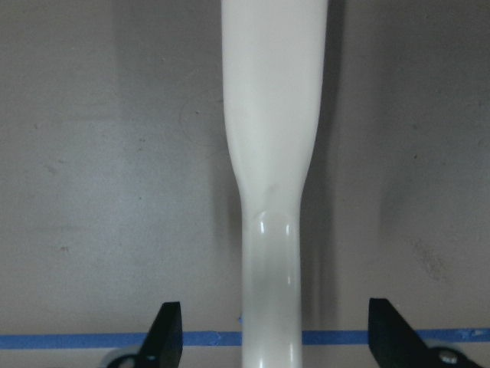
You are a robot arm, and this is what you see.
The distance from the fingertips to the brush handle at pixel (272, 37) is 11.4cm.
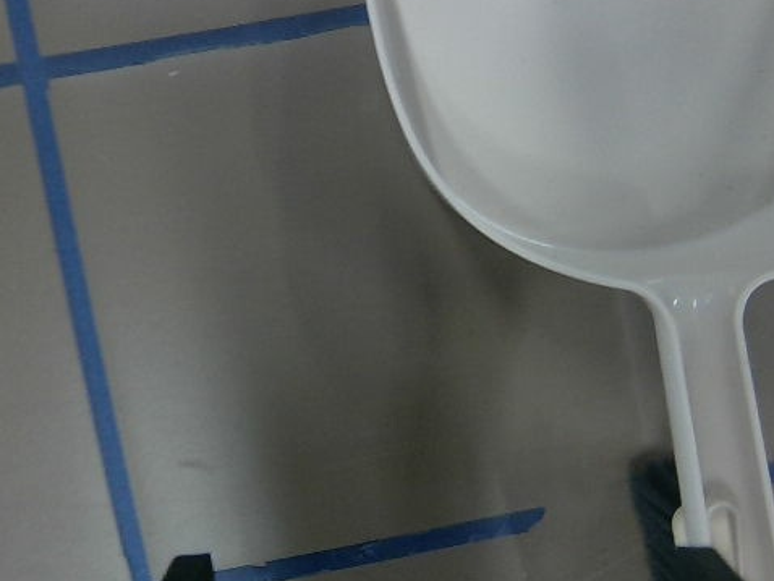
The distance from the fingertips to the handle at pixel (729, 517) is 15.9cm.
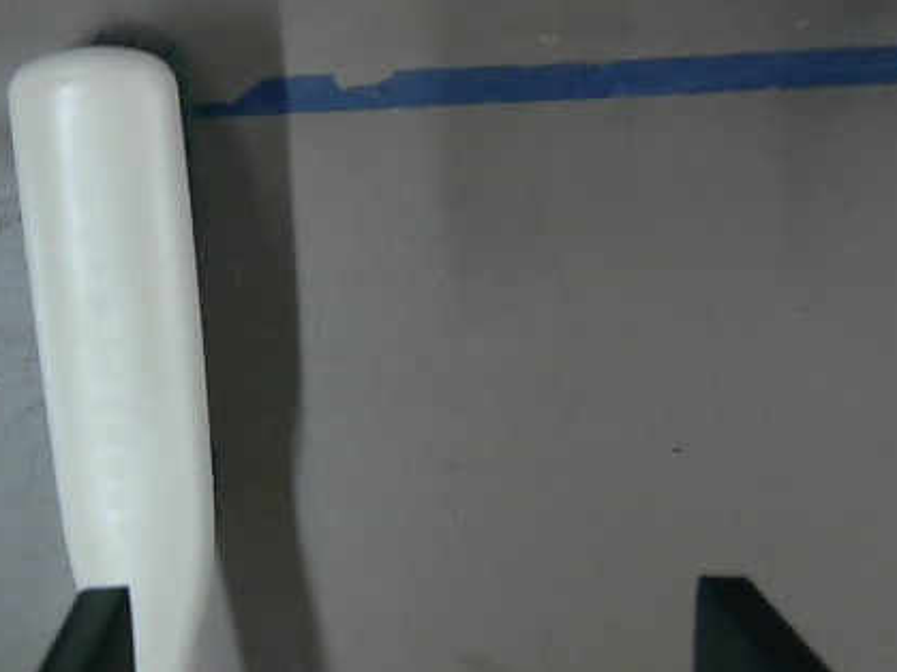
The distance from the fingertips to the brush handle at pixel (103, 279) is 11.5cm.
